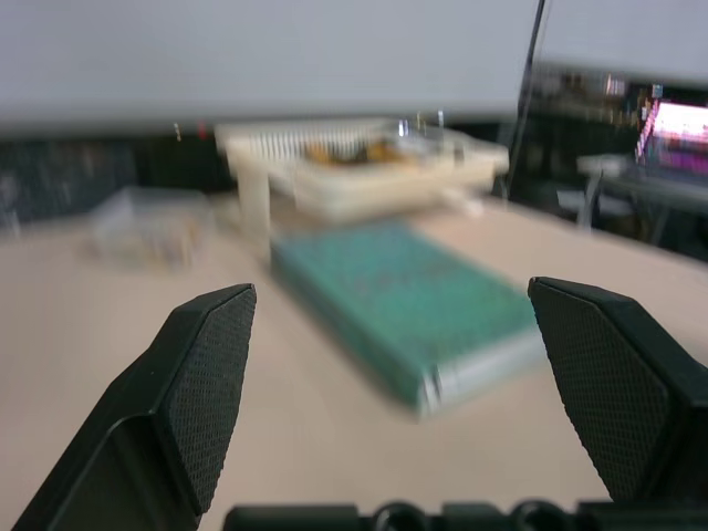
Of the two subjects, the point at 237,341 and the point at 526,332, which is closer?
the point at 237,341

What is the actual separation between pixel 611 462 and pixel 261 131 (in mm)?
625

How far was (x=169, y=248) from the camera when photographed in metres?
0.419

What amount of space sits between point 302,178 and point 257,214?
0.084m

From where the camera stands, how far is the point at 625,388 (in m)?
0.069

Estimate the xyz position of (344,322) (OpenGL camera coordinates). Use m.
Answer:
(-0.006, -0.039, -0.317)

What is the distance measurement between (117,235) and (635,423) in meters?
0.461

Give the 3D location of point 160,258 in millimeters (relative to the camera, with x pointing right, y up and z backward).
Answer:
(-183, 10, -414)

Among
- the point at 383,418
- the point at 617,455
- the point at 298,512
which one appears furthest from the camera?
the point at 383,418

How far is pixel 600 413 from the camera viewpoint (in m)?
0.076

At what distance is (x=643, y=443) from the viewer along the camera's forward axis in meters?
0.066

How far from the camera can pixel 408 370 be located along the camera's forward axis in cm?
26.8

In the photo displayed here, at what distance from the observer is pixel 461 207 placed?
68.3 cm

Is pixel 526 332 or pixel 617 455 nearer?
pixel 617 455

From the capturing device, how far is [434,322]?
31.8cm

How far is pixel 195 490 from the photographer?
69 millimetres

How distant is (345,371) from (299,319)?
0.072m

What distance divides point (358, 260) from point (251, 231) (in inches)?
5.74

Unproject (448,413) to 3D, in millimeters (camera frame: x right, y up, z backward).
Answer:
(61, -92, -279)

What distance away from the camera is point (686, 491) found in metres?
0.061

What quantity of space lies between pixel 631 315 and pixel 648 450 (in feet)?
0.072

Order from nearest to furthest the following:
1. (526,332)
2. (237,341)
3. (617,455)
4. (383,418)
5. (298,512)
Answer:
(298,512)
(617,455)
(237,341)
(383,418)
(526,332)
